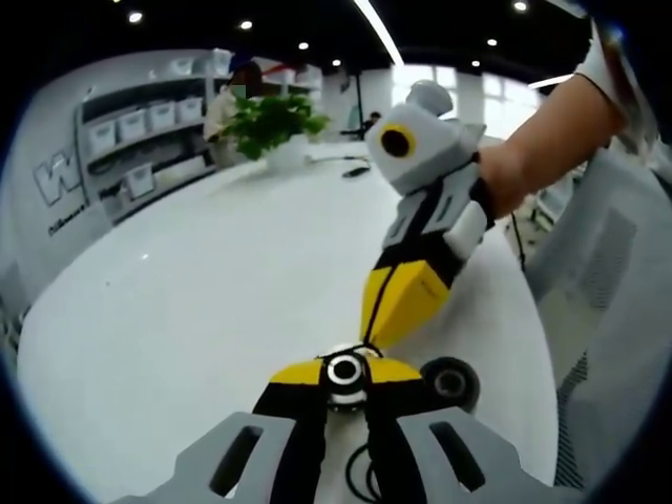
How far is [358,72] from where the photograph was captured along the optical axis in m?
1.535

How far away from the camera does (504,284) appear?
18.6cm

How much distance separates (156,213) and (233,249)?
0.549 metres

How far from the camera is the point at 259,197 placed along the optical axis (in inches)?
18.88

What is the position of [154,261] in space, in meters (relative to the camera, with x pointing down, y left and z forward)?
(0.007, 0.310, 0.280)

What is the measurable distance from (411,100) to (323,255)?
18.5cm

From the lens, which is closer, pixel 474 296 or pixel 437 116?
pixel 437 116

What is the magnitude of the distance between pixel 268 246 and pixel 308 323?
0.147 metres

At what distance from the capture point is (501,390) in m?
0.101

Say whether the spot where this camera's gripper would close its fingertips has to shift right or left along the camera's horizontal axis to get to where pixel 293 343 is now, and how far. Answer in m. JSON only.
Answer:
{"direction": "left", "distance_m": 0.038}

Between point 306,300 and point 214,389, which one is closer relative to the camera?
point 214,389

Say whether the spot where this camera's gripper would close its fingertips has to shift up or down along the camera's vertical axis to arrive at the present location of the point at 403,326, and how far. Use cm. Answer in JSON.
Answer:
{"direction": "up", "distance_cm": 2.4}

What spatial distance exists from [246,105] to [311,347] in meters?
0.792

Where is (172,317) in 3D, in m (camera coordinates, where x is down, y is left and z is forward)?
(0.062, 0.174, 0.179)

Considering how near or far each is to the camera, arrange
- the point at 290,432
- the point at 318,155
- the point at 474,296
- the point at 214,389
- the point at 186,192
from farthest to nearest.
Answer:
1. the point at 318,155
2. the point at 186,192
3. the point at 474,296
4. the point at 214,389
5. the point at 290,432

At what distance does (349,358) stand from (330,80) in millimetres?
5246

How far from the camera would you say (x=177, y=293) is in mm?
212

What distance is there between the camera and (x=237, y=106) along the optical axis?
0.587 m

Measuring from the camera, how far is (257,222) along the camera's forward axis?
0.357 m

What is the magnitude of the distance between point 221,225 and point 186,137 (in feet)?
8.403

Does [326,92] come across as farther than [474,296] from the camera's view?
Yes

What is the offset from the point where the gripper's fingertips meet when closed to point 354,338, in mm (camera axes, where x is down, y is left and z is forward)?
(1, -8, 42)

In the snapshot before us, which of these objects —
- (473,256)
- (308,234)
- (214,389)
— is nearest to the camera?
(214,389)

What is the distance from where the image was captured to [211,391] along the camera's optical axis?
0.119 metres

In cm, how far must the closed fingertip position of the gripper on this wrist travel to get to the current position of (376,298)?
4.0

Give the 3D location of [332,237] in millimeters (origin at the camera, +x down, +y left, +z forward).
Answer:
(-26, 9, 289)

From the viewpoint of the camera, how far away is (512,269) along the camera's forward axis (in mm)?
203
